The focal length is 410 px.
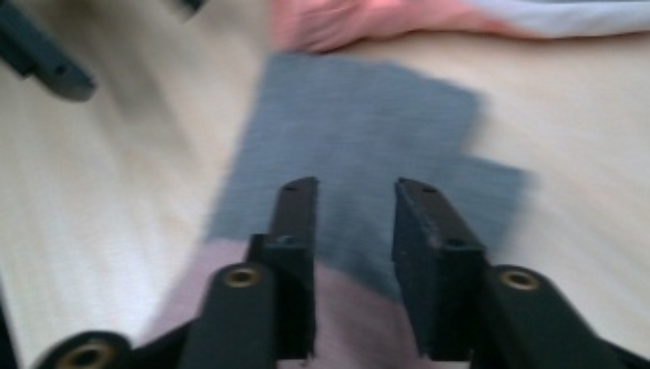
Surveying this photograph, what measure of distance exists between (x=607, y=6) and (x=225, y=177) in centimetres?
17.9

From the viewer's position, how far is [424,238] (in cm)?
7.8

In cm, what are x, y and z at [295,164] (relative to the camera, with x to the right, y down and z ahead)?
(-1.2, -0.8, 17.0)

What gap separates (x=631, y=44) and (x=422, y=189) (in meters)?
0.166

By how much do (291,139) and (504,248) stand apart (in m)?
0.093

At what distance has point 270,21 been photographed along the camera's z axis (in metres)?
0.219

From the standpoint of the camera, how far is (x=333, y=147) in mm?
170

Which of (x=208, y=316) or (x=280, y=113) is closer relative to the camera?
(x=208, y=316)

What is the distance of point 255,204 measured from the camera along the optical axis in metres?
0.167

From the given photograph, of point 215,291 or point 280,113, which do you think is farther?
point 280,113

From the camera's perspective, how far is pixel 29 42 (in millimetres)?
143

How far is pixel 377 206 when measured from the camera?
0.520 ft

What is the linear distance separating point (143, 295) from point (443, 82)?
15.5cm

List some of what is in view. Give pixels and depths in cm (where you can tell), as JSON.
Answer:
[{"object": "salmon ski glove", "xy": [369, 4], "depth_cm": 18.1}, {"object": "pink cuff", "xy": [200, 274]}, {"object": "grey knit glove", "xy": [360, 156], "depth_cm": 16.7}]

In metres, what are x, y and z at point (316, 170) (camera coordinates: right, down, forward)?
(-0.004, -0.006, 0.167)

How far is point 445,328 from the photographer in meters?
0.074

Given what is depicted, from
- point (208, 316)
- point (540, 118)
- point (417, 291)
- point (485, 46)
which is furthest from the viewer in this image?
point (485, 46)

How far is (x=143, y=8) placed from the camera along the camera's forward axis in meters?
0.233
